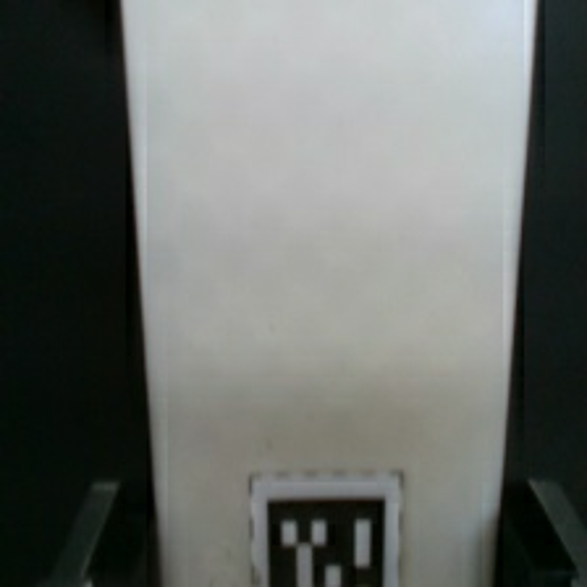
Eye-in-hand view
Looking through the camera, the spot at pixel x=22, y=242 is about 17.3 cm away.
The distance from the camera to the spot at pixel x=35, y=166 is 17.0 cm.
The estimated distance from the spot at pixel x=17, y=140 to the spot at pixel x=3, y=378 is 5.7 cm.
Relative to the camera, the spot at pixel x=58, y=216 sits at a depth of 17.1 cm.
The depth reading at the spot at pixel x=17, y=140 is 16.9 cm.
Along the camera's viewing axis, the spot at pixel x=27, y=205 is 17.1 cm out.
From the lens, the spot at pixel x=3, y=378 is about 17.7 cm away.
